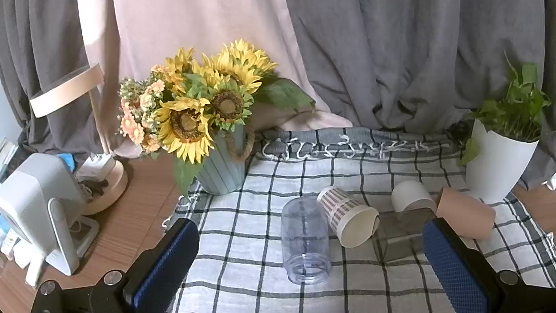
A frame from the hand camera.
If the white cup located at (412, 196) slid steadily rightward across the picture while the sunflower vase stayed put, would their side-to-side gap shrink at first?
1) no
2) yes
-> 1) no
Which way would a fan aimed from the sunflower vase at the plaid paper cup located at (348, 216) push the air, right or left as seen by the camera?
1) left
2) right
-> 2) right
